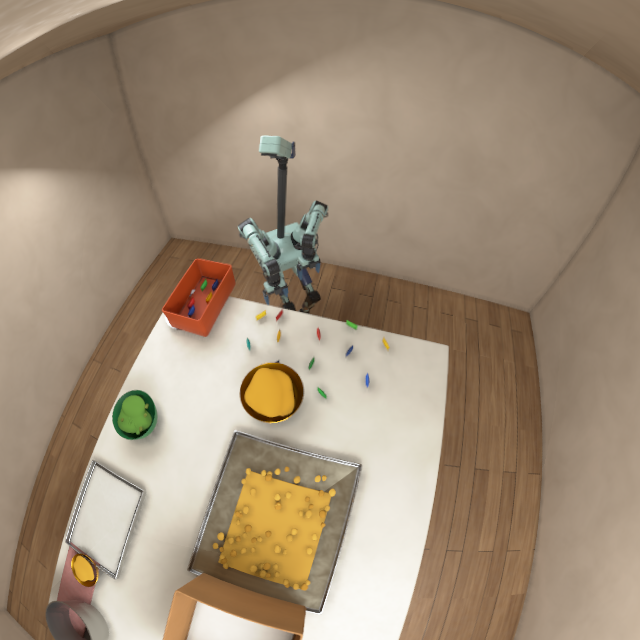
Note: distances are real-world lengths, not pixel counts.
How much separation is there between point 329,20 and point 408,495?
102.63 inches

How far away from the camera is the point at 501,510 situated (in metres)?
1.68

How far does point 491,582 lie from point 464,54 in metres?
3.46

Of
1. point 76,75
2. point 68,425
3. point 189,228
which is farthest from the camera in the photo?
point 189,228

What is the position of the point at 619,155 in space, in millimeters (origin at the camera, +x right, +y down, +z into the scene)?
(2125, -1167, 1185)

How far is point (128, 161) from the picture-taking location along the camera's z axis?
218.7 centimetres

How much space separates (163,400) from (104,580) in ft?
3.43

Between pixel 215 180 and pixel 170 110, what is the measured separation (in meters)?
0.78

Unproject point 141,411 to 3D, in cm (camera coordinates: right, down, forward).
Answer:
(-86.2, 44.2, 126.0)

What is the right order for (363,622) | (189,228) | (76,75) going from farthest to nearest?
(189,228)
(76,75)
(363,622)

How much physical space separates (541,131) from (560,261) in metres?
1.24

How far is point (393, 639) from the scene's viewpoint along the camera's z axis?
770 mm

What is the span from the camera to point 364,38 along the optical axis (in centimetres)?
127.4

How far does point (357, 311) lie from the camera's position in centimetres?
266.9

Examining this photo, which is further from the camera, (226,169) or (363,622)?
(226,169)

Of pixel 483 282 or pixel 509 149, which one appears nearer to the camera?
pixel 509 149

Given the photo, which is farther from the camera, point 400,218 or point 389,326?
point 389,326

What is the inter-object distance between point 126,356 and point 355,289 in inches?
86.41

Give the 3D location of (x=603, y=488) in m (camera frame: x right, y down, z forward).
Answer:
(1.753, 1.042, 1.097)

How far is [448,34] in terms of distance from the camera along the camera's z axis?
110.8cm

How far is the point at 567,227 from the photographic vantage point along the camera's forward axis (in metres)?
1.84

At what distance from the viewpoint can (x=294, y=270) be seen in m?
2.20

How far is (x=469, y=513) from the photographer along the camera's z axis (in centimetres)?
169.4
